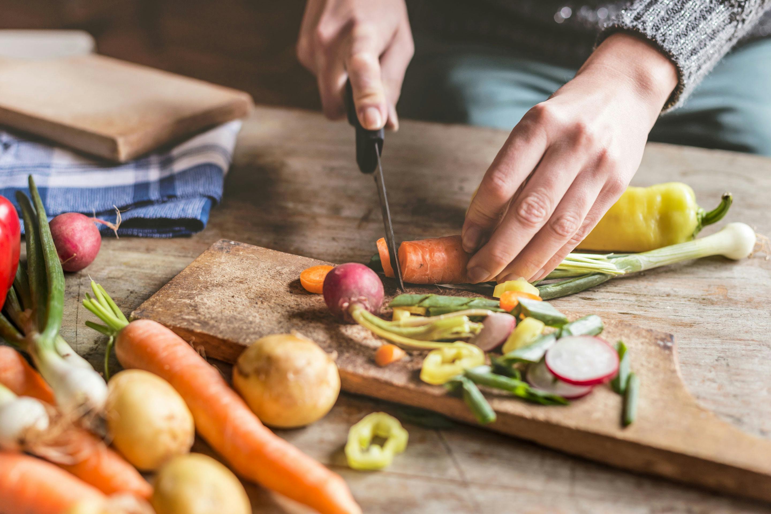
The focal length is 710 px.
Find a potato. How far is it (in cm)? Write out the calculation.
Location: (287, 380)
Endpoints: (236, 364), (337, 396)
Apparent size = sqrt((337 - 236)^2 + (396 - 364)^2) = 106 px
Physical size: about 6.7 cm
Depth = focal length * physical size / apparent size = 710 * 6.7 / 106 = 44.9 cm
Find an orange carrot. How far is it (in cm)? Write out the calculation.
Location: (429, 260)
Endpoints: (380, 258), (468, 262)
Apparent size = sqrt((468 - 380)^2 + (262 - 258)^2) = 88 px
Physical size: about 7.2 cm
Depth = focal length * physical size / apparent size = 710 * 7.2 / 88 = 58.1 cm
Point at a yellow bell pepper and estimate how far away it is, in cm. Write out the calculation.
Location: (652, 219)
Endpoints: (577, 246), (731, 199)
Apparent size = sqrt((731 - 577)^2 + (246 - 199)^2) = 161 px
Physical size: about 14.6 cm
Depth = focal length * physical size / apparent size = 710 * 14.6 / 161 = 64.4 cm
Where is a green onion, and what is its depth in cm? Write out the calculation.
Location: (688, 250)
Endpoints: (540, 292), (755, 235)
Apparent size = sqrt((755 - 540)^2 + (292 - 235)^2) = 222 px
Physical size: about 19.8 cm
Depth = focal length * physical size / apparent size = 710 * 19.8 / 222 = 63.3 cm
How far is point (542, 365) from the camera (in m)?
0.473
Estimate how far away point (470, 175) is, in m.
0.791
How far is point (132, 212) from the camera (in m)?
0.680
